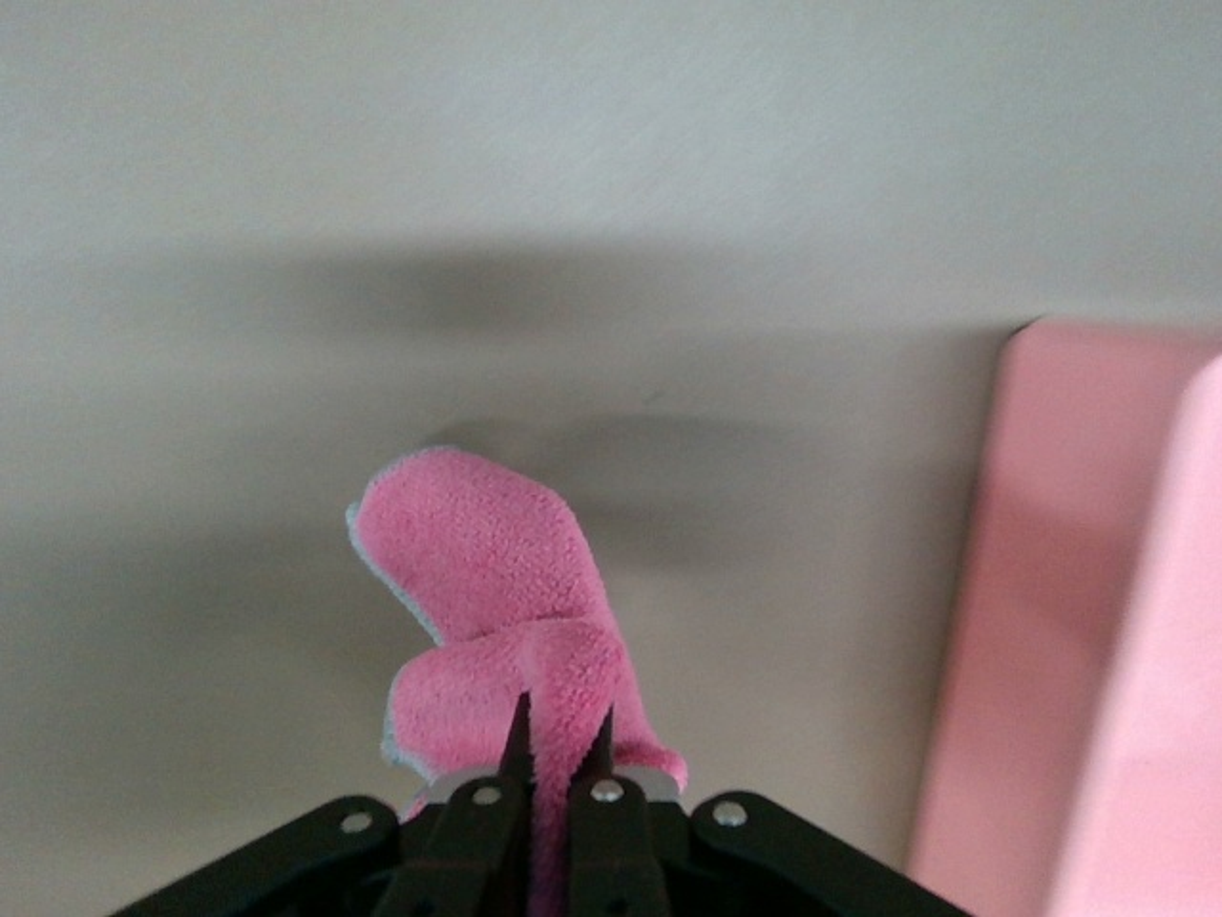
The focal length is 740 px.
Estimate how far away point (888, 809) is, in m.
0.338
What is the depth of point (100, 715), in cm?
30.6
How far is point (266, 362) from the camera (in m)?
0.264
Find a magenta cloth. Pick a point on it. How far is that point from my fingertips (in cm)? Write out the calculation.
Where the fingertips would meet: pixel (567, 730), depth ~ 16.4 cm
Magenta cloth: pixel (472, 543), depth ~ 17.4 cm
Forward = object depth - fingertip depth = 17.4 - 16.4 = 1.0 cm
Right of the fingertips ~ -2.3 cm
Down from the fingertips ~ -4.0 cm
Distance = sqrt(forward**2 + right**2 + down**2) = sqrt(1.0**2 + (-2.3)**2 + (-4.0)**2) = 4.7 cm
